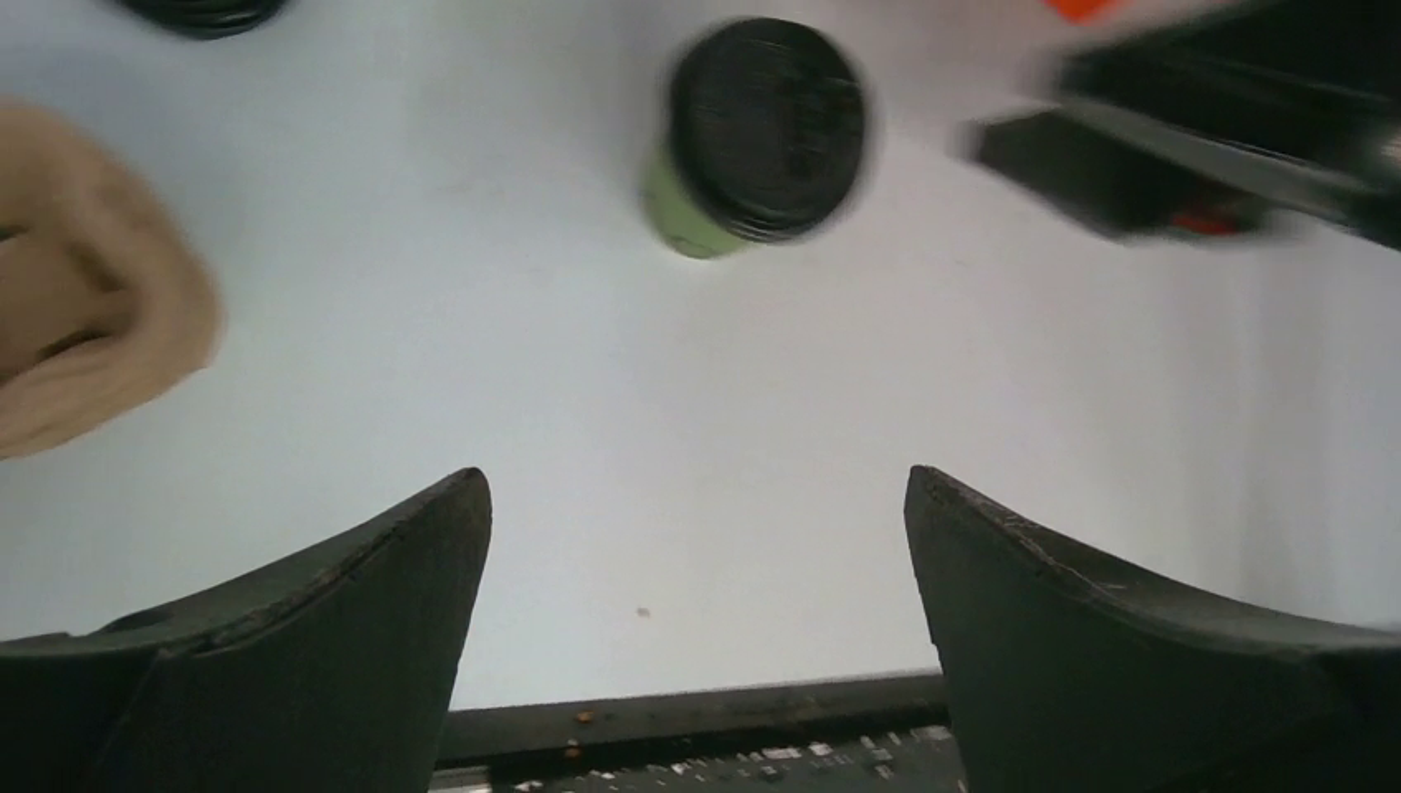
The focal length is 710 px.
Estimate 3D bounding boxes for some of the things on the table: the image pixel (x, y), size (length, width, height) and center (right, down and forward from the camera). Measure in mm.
green cup with black lid: [765, 136], [82, 79, 117], [10, -103, 328] mm

